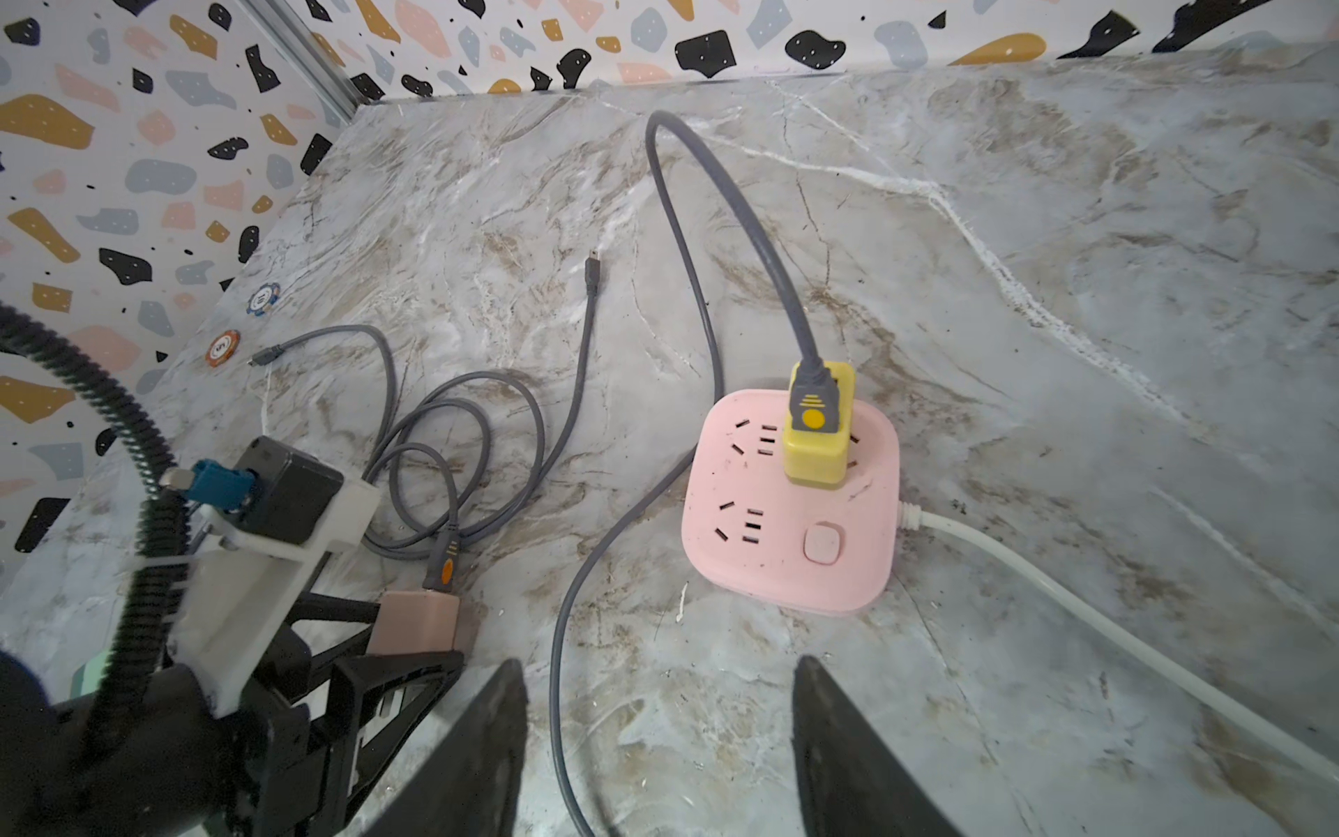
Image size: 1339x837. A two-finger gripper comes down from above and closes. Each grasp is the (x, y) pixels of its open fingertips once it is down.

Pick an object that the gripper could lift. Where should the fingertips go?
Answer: [[714, 306], [835, 297]]

